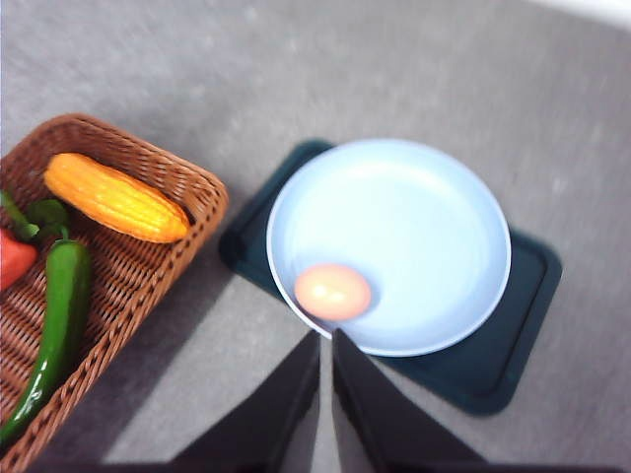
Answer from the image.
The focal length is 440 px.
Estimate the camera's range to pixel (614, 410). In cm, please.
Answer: 32.9
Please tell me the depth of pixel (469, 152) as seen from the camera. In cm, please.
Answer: 45.4
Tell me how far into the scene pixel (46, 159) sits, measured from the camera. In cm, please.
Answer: 39.4
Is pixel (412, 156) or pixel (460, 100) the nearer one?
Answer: pixel (412, 156)
